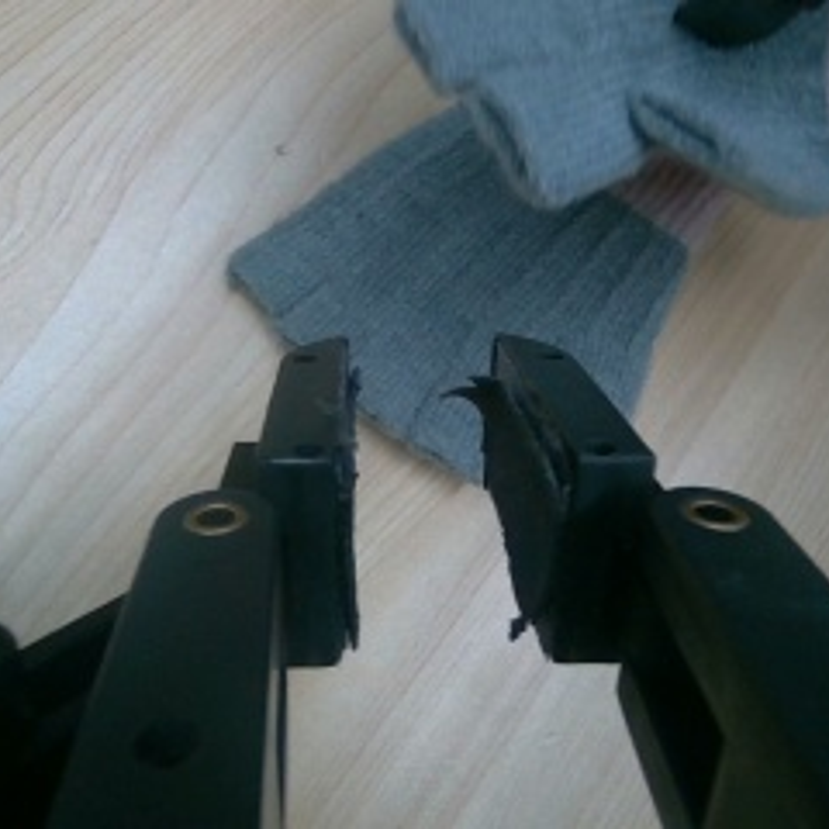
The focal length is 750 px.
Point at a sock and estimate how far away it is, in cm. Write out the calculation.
Position in the image: (416, 264)
Opposite edges: (308, 204), (647, 352)
Apparent size = √((647 − 308)² + (352 − 204)²) = 370 px
Actual size ≈ 10.8 cm
Depth = focal length × actual size ÷ apparent size = 750 × 10.8 ÷ 370 = 21.9 cm
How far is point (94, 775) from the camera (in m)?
0.049
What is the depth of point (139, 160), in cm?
21.6
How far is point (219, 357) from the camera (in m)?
0.202
